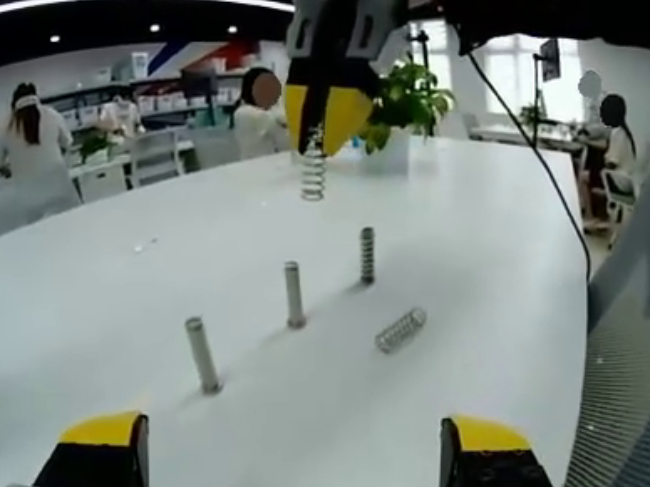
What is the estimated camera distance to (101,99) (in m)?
4.295

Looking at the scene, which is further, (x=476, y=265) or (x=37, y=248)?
(x=37, y=248)

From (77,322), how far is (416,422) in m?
0.344

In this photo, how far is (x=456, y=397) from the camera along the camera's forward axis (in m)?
0.211

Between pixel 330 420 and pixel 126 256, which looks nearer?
pixel 330 420

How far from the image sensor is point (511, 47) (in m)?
4.176

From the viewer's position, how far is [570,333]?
0.254 metres

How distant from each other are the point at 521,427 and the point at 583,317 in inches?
6.53

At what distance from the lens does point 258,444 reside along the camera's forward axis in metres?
0.184

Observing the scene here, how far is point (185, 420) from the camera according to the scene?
0.198m

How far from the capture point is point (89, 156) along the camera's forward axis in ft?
9.708

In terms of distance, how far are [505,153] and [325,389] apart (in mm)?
1463

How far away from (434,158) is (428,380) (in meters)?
1.082

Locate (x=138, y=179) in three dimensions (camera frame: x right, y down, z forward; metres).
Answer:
(-1.613, -0.569, 2.750)

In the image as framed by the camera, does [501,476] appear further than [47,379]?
No

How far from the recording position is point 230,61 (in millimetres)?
5831

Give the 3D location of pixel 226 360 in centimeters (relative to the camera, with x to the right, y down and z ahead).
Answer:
(-7.6, 9.2, 26.0)

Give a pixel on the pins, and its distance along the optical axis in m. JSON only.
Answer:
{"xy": [203, 352], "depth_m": 0.214}
